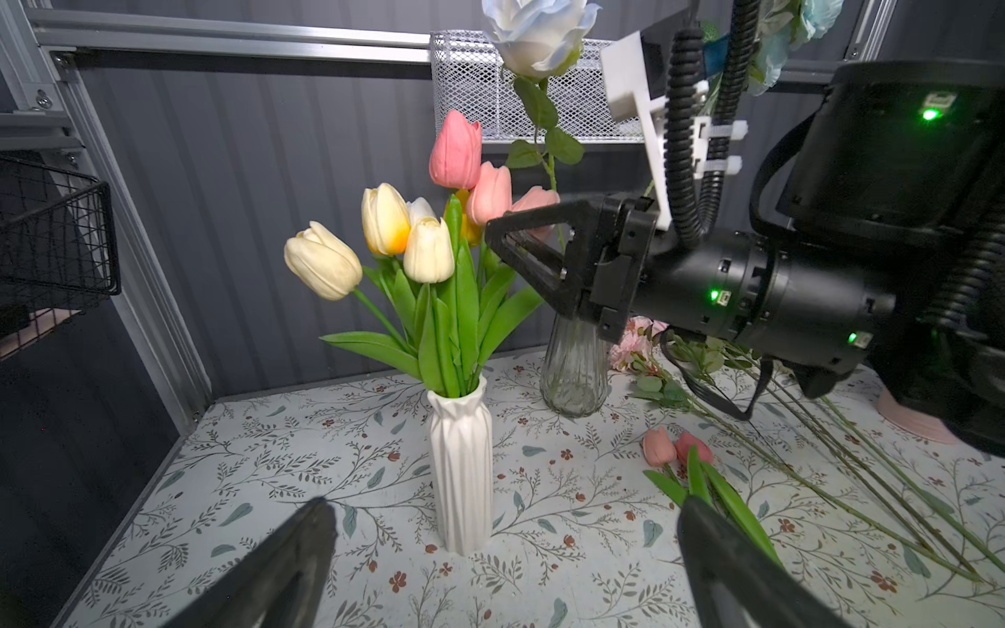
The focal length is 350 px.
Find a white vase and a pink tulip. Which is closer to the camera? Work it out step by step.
White vase: pixel (458, 419), depth ≈ 29.2 cm
Pink tulip: pixel (455, 158), depth ≈ 23.1 cm
Depths: 23.1 < 29.2
Answer: pink tulip
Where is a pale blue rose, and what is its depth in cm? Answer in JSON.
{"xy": [539, 31], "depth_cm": 21.6}
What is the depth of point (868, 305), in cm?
15.5
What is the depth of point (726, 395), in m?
0.557
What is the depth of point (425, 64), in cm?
47.1
